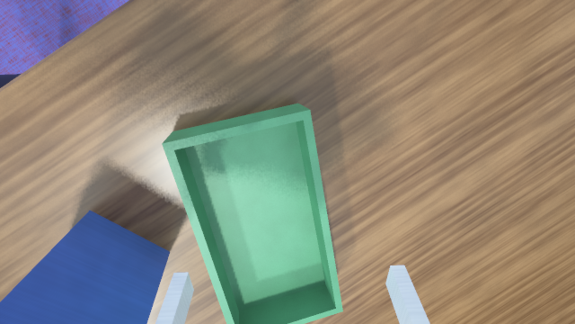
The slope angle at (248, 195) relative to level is 0 degrees.
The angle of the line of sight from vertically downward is 21 degrees.
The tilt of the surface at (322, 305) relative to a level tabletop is 90 degrees.
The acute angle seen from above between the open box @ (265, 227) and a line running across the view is 79 degrees.
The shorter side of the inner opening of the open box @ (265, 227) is 7.5 cm.
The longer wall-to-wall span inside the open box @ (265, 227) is 14.9 cm.
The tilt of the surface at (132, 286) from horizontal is 90 degrees.
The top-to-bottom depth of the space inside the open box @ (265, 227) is 2.6 cm.
